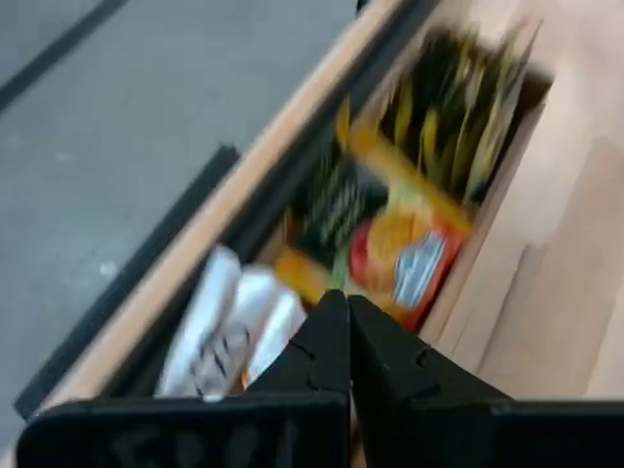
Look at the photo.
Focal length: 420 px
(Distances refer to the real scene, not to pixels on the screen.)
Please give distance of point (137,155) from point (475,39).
About 1135 mm apart.

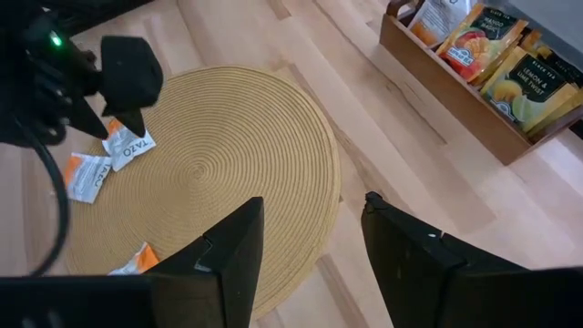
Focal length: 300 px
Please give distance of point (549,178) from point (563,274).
About 376 mm apart.

